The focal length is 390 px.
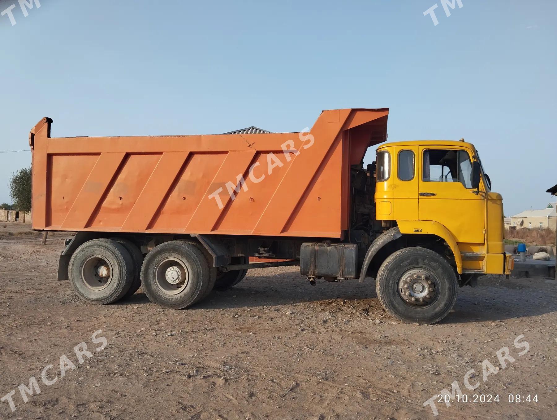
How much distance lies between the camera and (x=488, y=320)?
245 inches

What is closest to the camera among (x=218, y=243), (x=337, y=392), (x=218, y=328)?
(x=337, y=392)

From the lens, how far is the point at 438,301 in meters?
5.86

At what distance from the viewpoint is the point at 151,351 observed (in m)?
4.67

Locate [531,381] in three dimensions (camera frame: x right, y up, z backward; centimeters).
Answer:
(256, -173, -393)

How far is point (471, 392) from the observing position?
12.0ft

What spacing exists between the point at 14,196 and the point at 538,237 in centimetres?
4502

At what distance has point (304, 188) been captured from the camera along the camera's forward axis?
6.39m

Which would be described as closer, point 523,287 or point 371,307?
point 371,307

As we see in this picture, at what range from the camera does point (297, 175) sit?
6418 millimetres

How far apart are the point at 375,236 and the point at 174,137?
398 cm

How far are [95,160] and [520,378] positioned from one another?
725 centimetres

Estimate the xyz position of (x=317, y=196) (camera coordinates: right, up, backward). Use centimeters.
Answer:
(64, 22, -639)

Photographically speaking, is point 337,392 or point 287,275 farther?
point 287,275

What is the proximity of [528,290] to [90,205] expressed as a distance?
378 inches

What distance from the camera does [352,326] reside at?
5.79 metres

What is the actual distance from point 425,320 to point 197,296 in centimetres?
373

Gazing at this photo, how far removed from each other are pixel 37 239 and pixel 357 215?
65.6 feet

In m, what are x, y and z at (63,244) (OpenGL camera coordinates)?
(-10.68, -1.71, -19.30)

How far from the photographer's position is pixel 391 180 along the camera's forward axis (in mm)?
6215

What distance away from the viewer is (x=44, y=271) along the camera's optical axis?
1111cm

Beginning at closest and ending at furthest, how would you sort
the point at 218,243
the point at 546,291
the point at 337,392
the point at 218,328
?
the point at 337,392 < the point at 218,328 < the point at 218,243 < the point at 546,291
